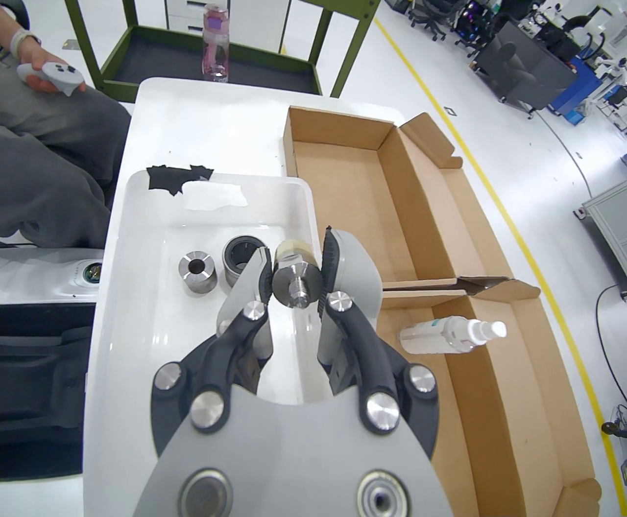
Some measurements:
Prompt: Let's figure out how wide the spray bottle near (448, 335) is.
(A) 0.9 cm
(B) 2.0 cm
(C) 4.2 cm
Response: C

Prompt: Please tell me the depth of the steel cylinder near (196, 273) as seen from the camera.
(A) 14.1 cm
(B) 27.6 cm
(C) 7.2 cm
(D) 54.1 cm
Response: B

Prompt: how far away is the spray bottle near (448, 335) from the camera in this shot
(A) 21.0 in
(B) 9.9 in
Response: B

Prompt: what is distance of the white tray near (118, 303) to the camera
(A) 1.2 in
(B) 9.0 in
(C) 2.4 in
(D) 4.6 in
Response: B

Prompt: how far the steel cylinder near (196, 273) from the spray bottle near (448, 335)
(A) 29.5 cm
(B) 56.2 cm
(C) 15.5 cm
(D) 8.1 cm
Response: A

